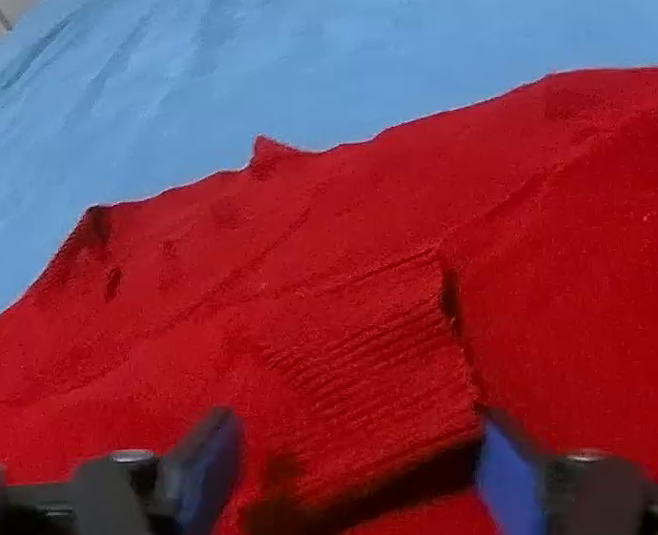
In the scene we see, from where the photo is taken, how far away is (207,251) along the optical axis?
0.733 feet

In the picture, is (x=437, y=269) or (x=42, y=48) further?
(x=42, y=48)

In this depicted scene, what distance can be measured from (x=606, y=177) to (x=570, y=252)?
2.3cm

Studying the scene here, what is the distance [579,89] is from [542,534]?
15.9 cm

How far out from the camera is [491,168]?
0.185m

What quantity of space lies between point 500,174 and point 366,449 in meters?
0.085

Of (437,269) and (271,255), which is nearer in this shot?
(437,269)

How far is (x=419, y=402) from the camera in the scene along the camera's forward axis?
136mm

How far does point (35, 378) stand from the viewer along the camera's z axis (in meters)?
0.223

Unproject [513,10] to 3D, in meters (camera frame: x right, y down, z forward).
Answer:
(0.081, -0.114, 0.291)

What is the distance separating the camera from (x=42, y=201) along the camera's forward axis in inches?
15.74

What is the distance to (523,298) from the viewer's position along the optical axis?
152 millimetres

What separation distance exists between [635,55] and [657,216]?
104 millimetres

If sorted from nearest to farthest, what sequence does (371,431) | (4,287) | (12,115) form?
(371,431) → (4,287) → (12,115)

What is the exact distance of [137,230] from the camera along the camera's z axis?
0.936ft

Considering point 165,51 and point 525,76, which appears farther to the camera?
point 165,51

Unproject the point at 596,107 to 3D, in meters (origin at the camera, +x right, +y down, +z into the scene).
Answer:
(0.078, -0.047, 0.194)

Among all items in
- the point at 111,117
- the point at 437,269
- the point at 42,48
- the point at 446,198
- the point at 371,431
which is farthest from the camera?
the point at 42,48

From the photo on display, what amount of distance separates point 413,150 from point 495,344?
3.22 inches

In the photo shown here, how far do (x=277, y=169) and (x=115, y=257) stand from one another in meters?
0.080

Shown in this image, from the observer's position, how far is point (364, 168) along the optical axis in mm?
214

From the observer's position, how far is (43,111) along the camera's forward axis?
22.73 inches

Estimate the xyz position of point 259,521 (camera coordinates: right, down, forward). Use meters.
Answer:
(-0.014, 0.050, 0.133)
